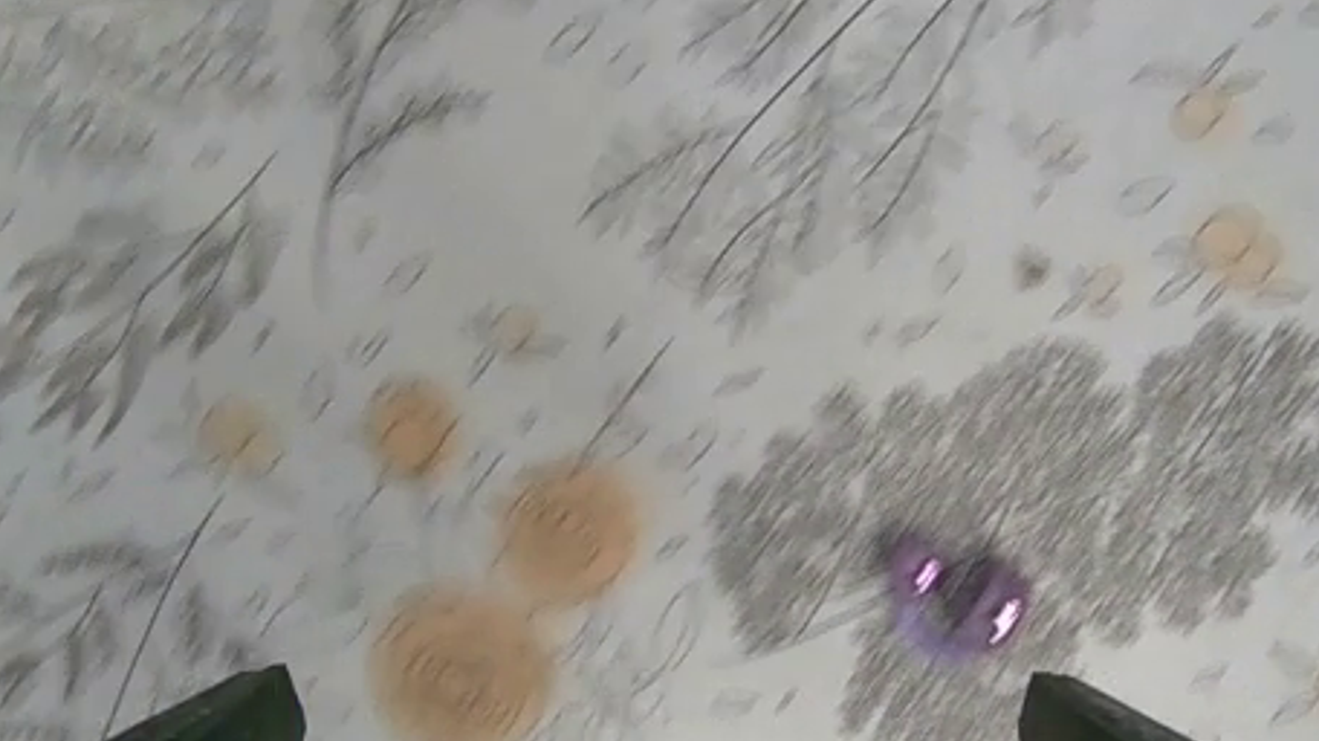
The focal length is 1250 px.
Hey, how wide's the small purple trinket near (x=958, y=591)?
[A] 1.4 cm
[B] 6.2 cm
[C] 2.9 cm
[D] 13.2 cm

C

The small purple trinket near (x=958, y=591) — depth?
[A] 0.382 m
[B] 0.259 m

B

